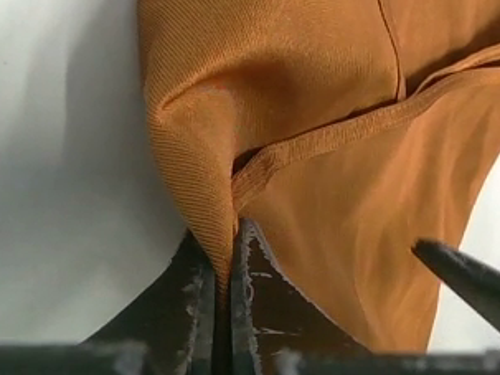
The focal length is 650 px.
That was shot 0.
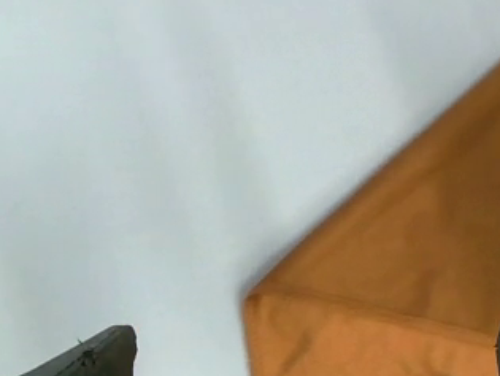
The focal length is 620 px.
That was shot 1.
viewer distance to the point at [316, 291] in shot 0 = 8.1 inches
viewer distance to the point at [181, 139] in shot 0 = 5.0 inches
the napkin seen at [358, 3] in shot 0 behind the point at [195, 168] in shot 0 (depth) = 2.3 inches
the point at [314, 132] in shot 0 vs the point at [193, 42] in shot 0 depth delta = 2.0 inches
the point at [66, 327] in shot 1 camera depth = 14.1 inches
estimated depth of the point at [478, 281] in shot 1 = 15.0 inches
